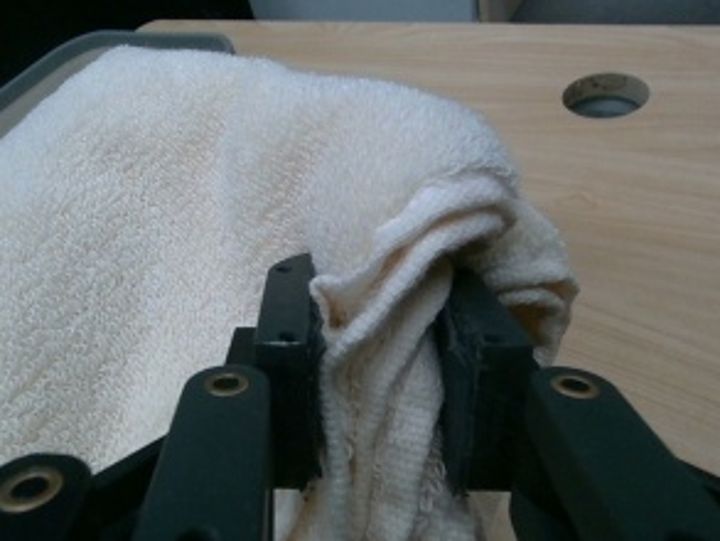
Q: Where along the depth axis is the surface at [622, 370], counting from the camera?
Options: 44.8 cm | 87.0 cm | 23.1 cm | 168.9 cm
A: 23.1 cm
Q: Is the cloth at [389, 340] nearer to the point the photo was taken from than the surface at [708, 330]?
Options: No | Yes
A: Yes
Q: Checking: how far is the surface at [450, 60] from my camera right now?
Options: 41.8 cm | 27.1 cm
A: 41.8 cm
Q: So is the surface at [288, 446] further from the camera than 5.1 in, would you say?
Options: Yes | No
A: No
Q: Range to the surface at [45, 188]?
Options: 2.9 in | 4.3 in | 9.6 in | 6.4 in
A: 4.3 in
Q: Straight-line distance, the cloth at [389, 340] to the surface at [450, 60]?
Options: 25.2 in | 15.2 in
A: 15.2 in
